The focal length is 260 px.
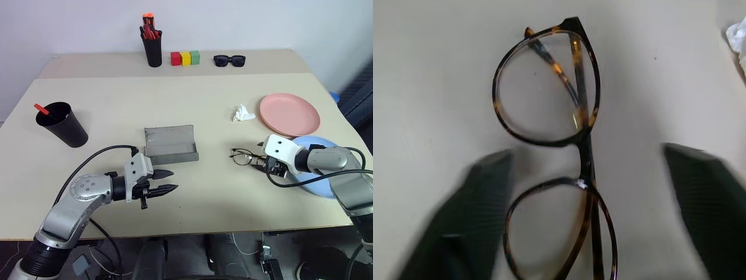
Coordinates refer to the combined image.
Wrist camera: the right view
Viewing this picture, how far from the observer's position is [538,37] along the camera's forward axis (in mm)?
130

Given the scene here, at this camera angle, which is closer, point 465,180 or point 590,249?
point 465,180

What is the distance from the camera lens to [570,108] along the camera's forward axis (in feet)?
0.427

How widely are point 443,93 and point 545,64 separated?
1.98 inches

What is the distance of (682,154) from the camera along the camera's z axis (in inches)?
3.46

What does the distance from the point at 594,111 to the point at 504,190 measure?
68 millimetres

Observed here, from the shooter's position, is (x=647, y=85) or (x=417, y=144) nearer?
(x=417, y=144)

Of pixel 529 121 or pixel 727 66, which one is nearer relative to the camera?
pixel 529 121

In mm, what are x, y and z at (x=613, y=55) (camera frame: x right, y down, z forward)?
(31, -48, 144)

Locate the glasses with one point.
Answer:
(584,161)

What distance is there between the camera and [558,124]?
12.7 centimetres

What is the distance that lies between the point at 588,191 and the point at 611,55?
0.077 metres

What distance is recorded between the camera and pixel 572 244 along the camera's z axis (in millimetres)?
119

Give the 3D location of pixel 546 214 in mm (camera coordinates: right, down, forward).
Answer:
(-6, 34, 118)

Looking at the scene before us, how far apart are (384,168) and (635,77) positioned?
0.431 feet

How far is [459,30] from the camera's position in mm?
118

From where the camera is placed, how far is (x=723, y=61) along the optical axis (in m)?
0.180

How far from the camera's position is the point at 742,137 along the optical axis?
0.572 ft
